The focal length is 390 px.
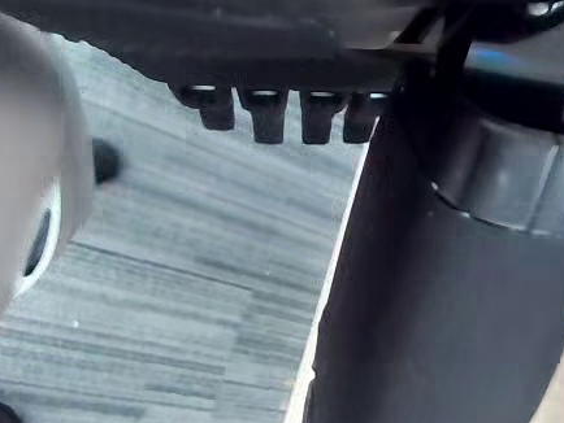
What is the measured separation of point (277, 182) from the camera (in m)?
0.66

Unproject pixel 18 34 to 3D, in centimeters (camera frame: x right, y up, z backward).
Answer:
(-6.6, 4.5, -10.5)

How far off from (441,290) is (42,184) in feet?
0.41

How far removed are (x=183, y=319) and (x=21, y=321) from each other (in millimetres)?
196

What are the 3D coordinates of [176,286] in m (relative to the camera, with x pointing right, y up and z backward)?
(-0.155, -0.109, -0.601)

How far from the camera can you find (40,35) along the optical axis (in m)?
0.12

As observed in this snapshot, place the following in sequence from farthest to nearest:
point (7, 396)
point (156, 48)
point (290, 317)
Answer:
point (290, 317)
point (7, 396)
point (156, 48)

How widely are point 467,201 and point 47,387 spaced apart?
2.102ft

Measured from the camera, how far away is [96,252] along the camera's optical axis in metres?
0.57

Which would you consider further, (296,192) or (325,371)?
(296,192)

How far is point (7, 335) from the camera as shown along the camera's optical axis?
1.758 ft

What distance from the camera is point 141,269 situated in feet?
1.93

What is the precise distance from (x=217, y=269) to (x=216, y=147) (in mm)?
191

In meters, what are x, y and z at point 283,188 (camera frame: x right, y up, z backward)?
(0.003, 0.039, -0.660)

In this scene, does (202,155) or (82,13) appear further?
(202,155)

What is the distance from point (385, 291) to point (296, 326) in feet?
2.10

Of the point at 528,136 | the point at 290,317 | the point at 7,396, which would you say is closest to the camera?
the point at 528,136

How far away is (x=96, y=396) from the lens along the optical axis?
567 mm

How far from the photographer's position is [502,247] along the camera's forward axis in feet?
0.14

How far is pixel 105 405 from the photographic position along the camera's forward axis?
57.1 centimetres

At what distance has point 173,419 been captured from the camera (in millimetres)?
599

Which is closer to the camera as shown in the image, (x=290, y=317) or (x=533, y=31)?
(x=533, y=31)

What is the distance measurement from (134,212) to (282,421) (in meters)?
0.41
